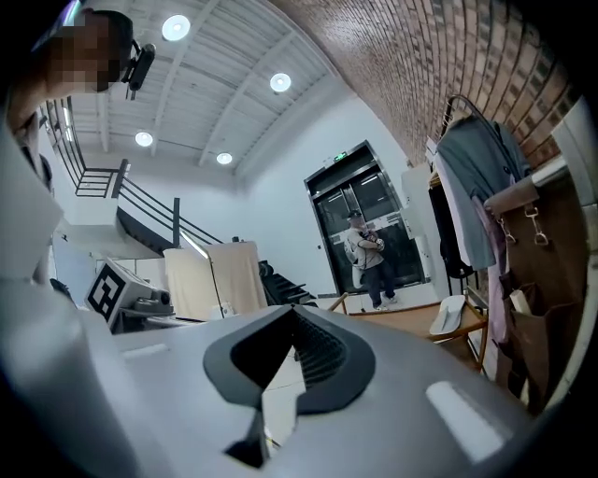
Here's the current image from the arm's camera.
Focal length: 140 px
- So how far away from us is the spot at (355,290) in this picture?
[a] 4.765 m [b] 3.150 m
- b
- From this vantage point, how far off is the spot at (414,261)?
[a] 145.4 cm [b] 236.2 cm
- b
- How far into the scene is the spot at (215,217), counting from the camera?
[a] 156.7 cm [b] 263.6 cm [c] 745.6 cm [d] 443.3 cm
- d
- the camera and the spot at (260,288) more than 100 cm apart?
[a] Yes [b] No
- a
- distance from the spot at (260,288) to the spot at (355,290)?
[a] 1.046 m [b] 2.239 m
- b
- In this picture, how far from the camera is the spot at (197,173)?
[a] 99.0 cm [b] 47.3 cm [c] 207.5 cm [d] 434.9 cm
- d
